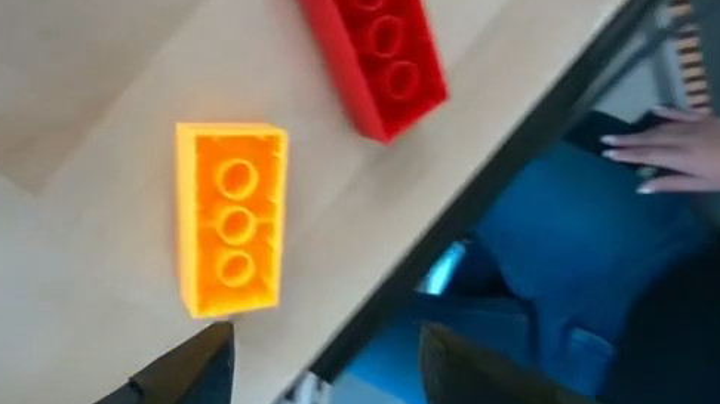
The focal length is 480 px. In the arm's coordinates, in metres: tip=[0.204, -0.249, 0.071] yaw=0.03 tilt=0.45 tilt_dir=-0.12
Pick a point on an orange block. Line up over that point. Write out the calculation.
Orange block: pixel (233, 238)
Where the gripper would land: (233, 245)
Gap right in the picture ~ -0.001 m
Gap up in the picture ~ 0.003 m
Picture right, in the arm's axes = (cos(yaw), sin(yaw)) = (cos(0.03), sin(0.03)) = (1.000, 0.030)
Picture up, in the arm's axes = (-sin(yaw), cos(yaw)) = (-0.030, 1.000)
Move = gap right * picture right + gap up * picture up = -0.001 * (1.000, 0.030) + 0.003 * (-0.030, 1.000) = (-0.001, 0.003) m
Goal = tip + move = (0.204, -0.249) + (-0.001, 0.003) = (0.203, -0.246) m
Distance to move = sqrt((-0.001)**2 + 0.003**2) = 0.003 m
Lined up to begin with (within 0.02 m)? 0.003 < 0.02, so yes
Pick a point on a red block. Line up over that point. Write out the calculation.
Red block: pixel (377, 59)
Where the gripper would land: (233, 245)
Gap right in the picture ~ 0.057 m
Gap up in the picture ~ 0.059 m
Picture right, in the arm's axes = (cos(yaw), sin(yaw)) = (cos(0.03), sin(0.03)) = (1.000, 0.030)
Picture up, in the arm's axes = (-sin(yaw), cos(yaw)) = (-0.030, 1.000)
Move = gap right * picture right + gap up * picture up = 0.057 * (1.000, 0.030) + 0.059 * (-0.030, 1.000) = (0.055, 0.061) m
Goal = tip + move = (0.204, -0.249) + (0.055, 0.061) = (0.259, -0.188) m
Distance to move = sqrt(0.055**2 + 0.061**2) = 0.082 m
Lined up to begin with (within 0.02 m)? 0.082 >= 0.02, so no
